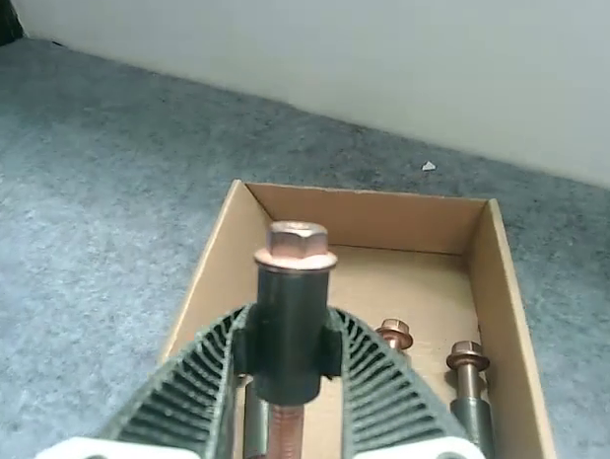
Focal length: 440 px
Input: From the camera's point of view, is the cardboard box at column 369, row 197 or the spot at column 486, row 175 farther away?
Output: The spot at column 486, row 175
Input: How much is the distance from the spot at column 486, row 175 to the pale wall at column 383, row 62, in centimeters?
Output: 12.1 centimeters
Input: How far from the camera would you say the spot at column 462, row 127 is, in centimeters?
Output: 35.7 centimeters
